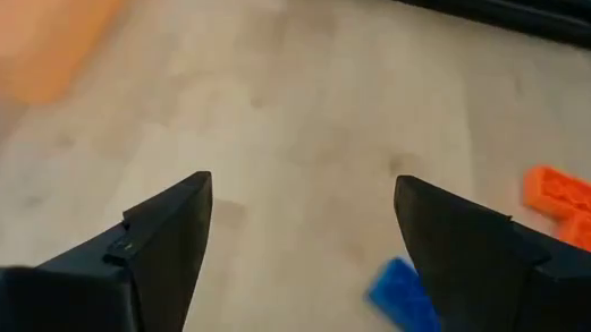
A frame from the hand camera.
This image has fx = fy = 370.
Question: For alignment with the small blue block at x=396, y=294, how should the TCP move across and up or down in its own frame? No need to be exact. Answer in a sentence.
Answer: The gripper should go 0.07 meters to the right and 0.13 meters down.

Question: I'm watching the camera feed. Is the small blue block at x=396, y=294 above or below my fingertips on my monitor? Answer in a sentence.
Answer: In the image, the small blue block at x=396, y=294 is below the fingertips.

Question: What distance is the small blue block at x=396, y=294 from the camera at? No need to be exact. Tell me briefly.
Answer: Close to 0.24 meters.

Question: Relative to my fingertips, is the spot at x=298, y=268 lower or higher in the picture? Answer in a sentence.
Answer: In the picture, the spot at x=298, y=268 appears lower than the fingertips.

